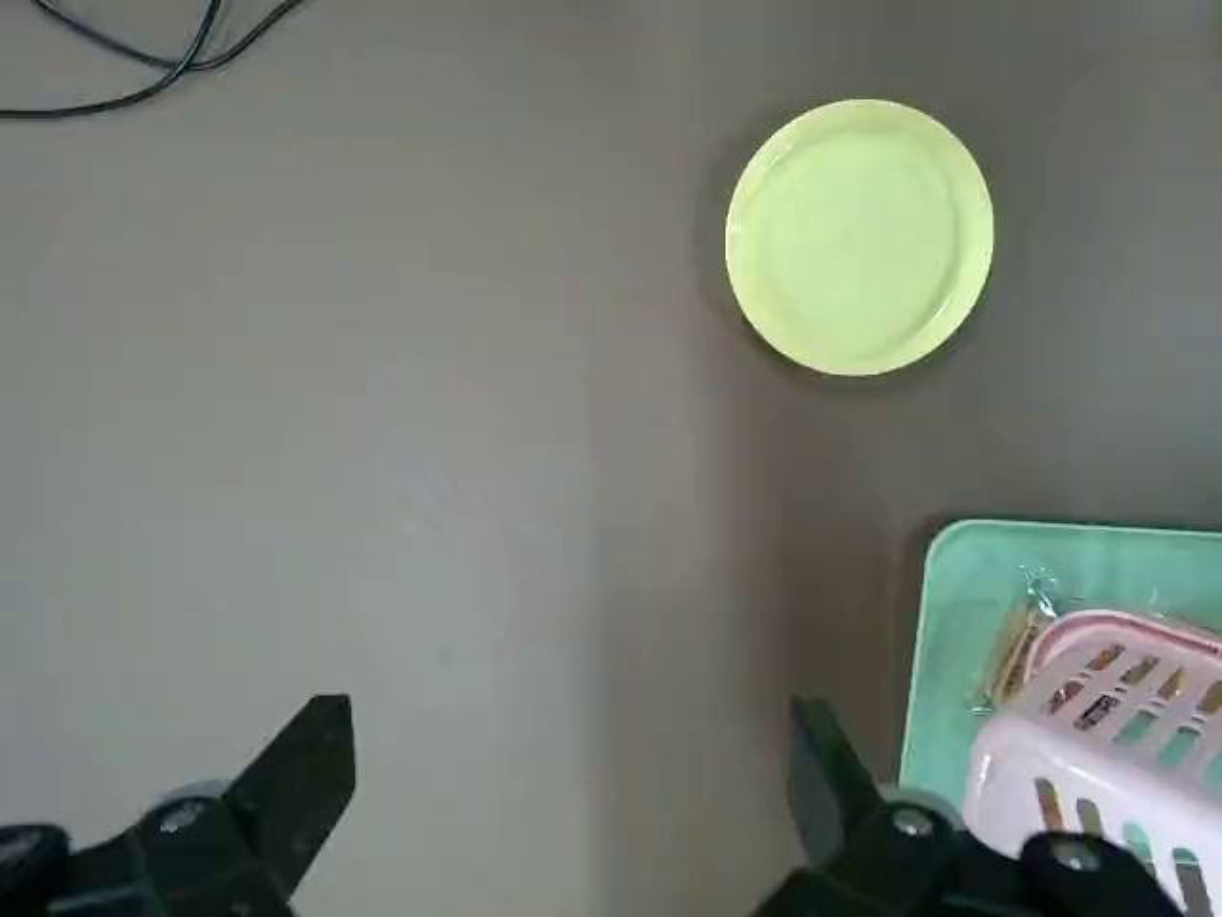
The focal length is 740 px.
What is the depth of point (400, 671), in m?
0.58
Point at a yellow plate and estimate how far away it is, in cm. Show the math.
Location: (860, 224)
Edges: (859, 100), (859, 375)
Size in pixels = 375 - 100 = 275 px
Actual size ≈ 18.7 cm
Distance = focal length · actual size / size in pixels = 740 · 18.7 / 275 = 50.3 cm
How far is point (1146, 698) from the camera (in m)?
0.35
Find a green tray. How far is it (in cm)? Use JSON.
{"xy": [1159, 572], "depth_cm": 55.2}
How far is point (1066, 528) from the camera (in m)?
0.54
